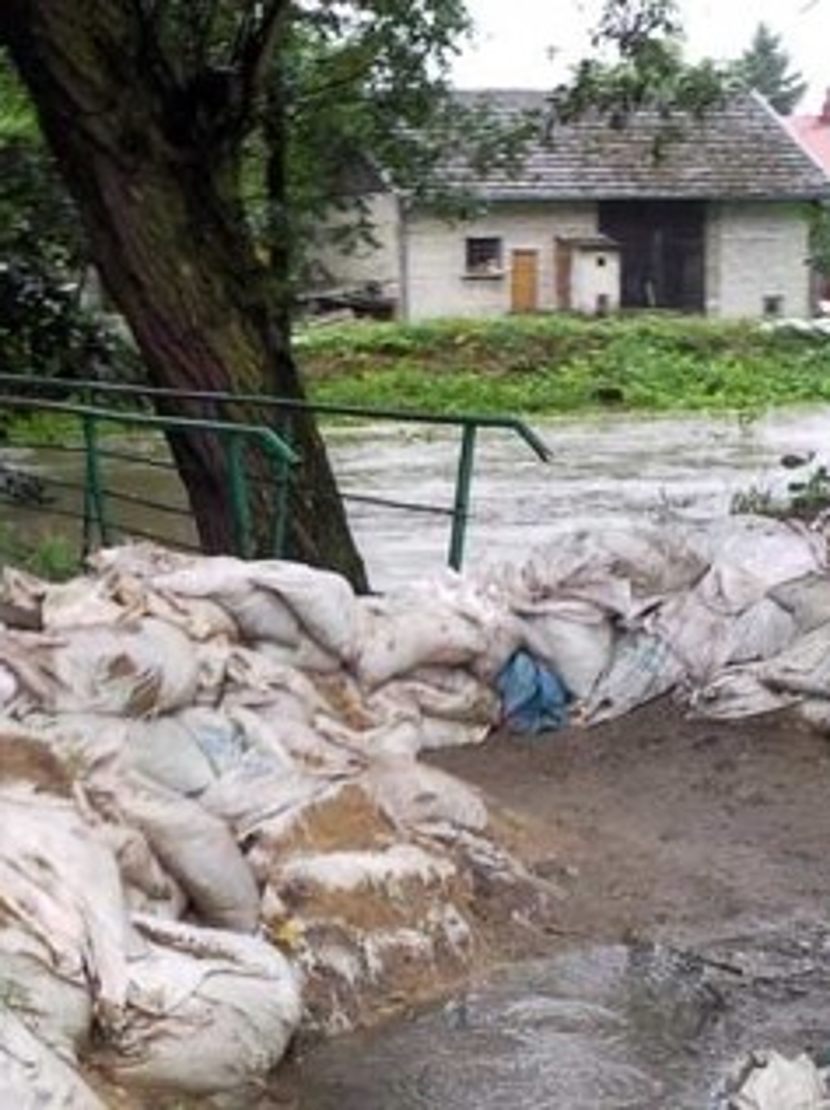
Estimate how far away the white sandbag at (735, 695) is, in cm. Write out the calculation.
Edge pixels: (689, 716), (791, 694)
Physical size ≈ 32.2 cm
Size in pixels = √((791 - 689)² + (716 - 694)²) = 104 px
Focal length ≈ 1990 px
Depth = focal length · physical size / size in pixels = 1990 · 32.2 / 104 = 616.1 cm
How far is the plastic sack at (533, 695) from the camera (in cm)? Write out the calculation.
Edge pixels: (522, 647), (522, 732)
Physical size ≈ 26.4 cm
Size in pixels = 732 - 647 = 85 px
Depth = focal length · physical size / size in pixels = 1990 · 26.4 / 85 = 618.1 cm
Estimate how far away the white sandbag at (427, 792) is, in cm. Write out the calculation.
Edge pixels: (363, 773), (490, 827)
Physical size ≈ 34.5 cm
Size in pixels = √((490 - 363)² + (827 - 773)²) = 138 px
Depth = focal length · physical size / size in pixels = 1990 · 34.5 / 138 = 497.5 cm
